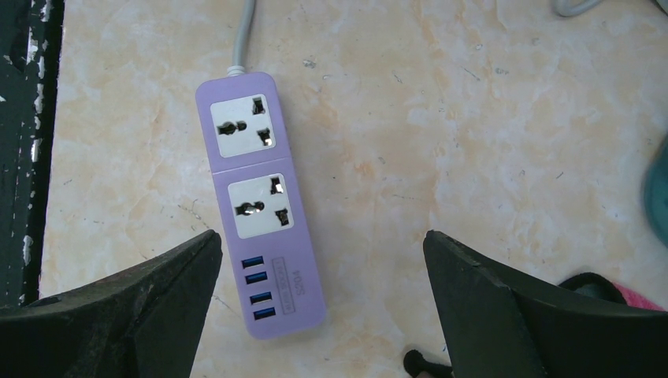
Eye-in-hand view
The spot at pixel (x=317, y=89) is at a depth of 9.5 inches.
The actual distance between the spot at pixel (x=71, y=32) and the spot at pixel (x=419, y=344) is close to 12.5 inches.
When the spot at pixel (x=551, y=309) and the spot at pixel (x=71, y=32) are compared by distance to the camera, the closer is the spot at pixel (x=551, y=309).
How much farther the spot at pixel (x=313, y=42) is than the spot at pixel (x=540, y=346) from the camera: 6.8 inches.
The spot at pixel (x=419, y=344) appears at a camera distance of 9.5 inches.
